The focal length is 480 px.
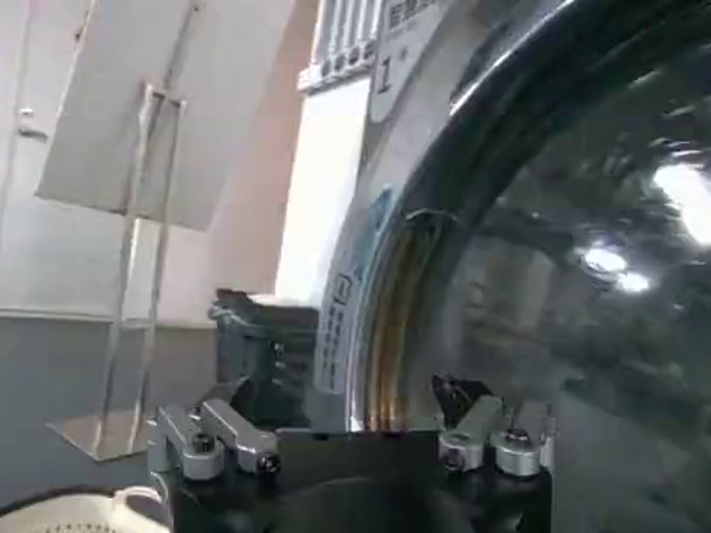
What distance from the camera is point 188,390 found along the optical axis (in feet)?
6.597

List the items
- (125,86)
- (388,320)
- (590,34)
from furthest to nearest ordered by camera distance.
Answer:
1. (125,86)
2. (388,320)
3. (590,34)

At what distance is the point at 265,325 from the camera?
1.686 meters

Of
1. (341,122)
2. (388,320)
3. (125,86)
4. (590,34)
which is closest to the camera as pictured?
(590,34)

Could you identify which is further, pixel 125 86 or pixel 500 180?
pixel 125 86

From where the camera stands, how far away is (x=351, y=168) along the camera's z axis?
1748mm

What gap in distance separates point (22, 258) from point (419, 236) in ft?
10.915

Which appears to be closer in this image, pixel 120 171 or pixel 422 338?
pixel 422 338

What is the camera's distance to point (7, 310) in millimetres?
2866

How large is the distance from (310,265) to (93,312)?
208.7 centimetres

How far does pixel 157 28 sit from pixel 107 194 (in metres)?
0.470

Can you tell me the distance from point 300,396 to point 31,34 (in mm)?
2808

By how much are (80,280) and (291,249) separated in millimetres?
1922

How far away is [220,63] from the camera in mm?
1402

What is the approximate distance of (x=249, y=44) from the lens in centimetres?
143.4

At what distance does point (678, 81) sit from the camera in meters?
0.277

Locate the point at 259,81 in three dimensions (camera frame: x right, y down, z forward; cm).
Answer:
(-30.5, -58.3, 150.9)

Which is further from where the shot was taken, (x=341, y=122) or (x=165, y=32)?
(x=341, y=122)

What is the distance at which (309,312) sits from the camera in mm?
1834

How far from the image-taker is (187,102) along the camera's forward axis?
1382 millimetres

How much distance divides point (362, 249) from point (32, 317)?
131.65 inches

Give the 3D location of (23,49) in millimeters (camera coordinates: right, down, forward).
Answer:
(-2029, -1323, 2800)

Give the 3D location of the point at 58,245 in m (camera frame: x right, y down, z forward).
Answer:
(-1.954, -0.139, 3.017)
